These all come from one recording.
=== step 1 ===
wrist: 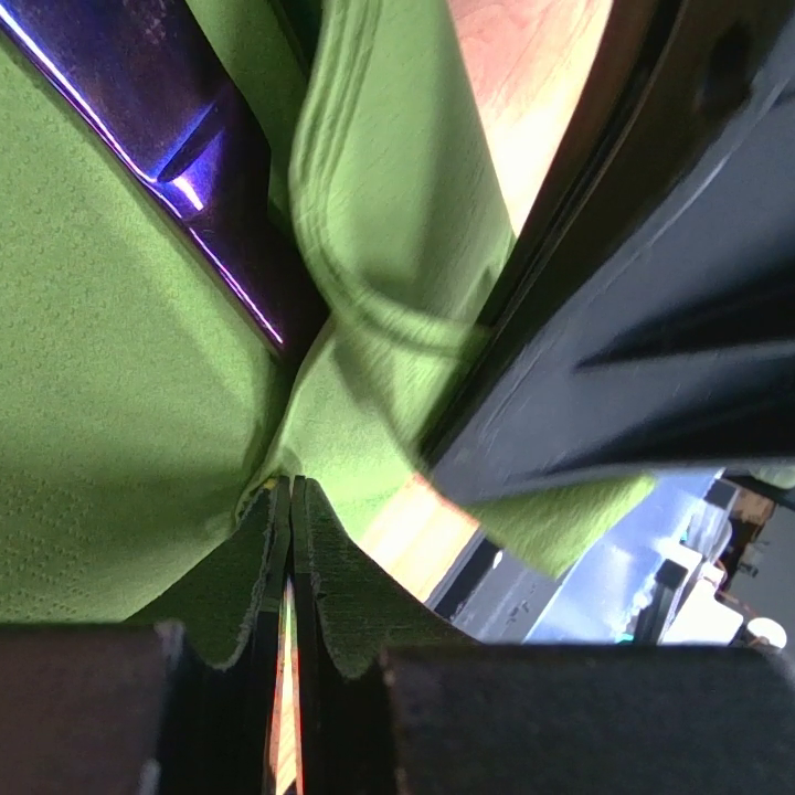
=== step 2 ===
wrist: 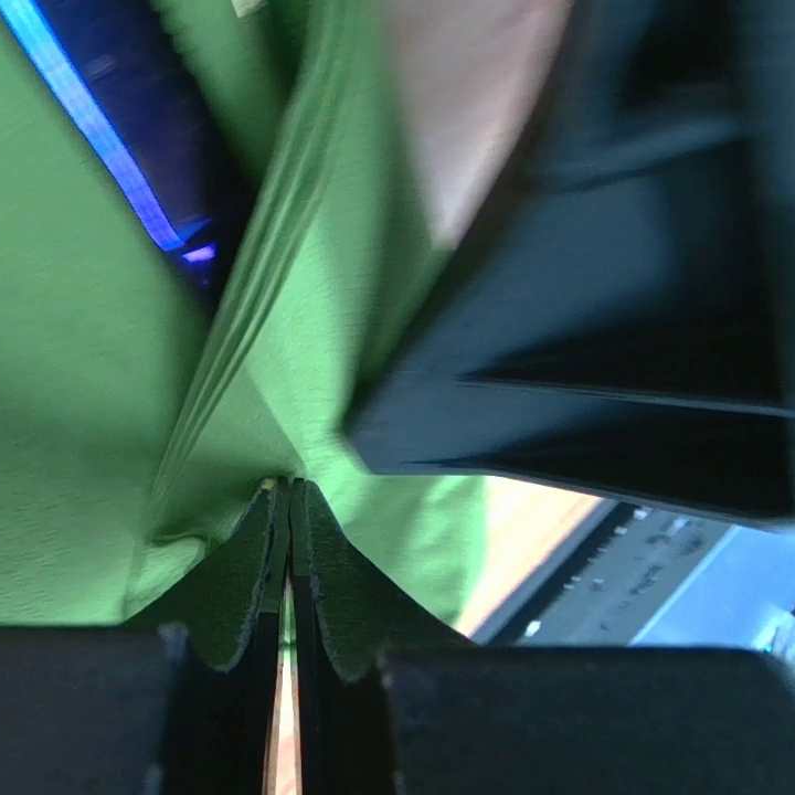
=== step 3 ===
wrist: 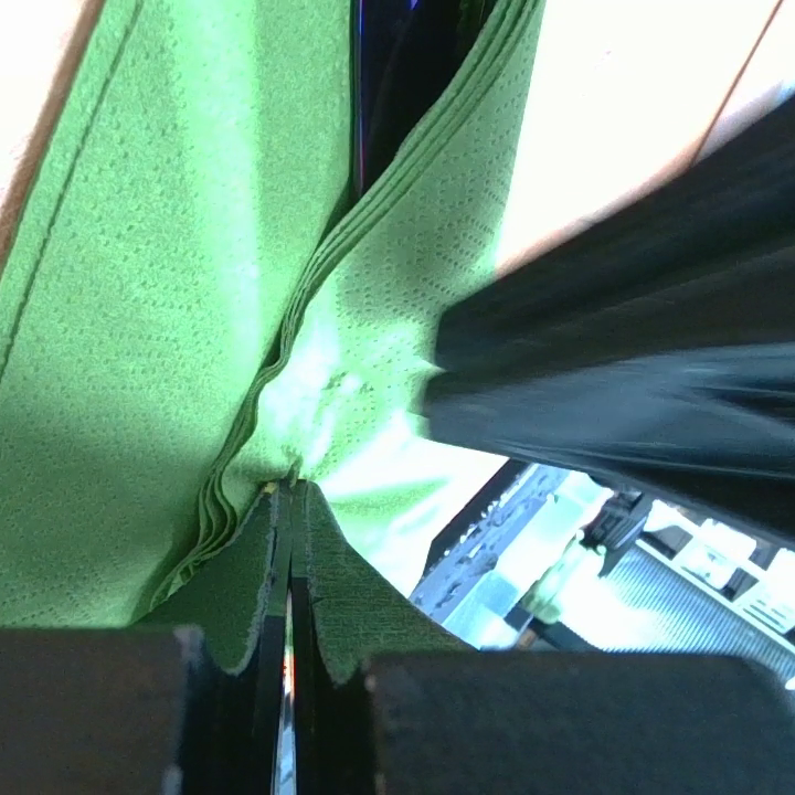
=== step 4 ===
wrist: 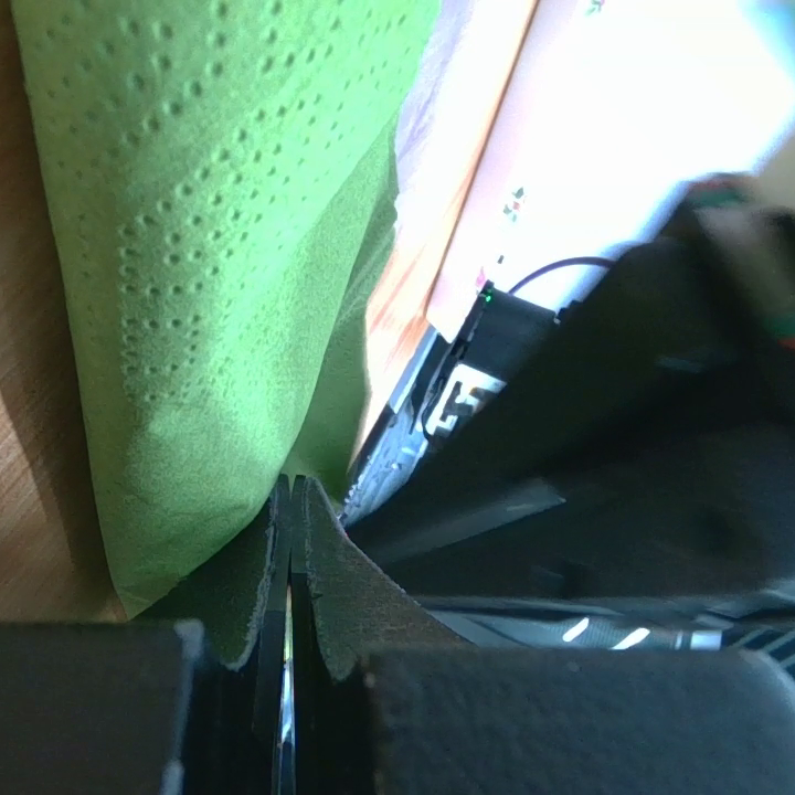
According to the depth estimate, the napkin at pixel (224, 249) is 6.1 cm from the camera.
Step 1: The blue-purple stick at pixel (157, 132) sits 8.1 cm from the gripper's fingertips.
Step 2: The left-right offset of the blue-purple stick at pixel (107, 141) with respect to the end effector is 2.6 cm to the left.
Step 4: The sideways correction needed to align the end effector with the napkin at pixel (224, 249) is 0.5 cm to the left.
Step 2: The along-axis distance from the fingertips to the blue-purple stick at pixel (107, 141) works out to 1.3 cm.
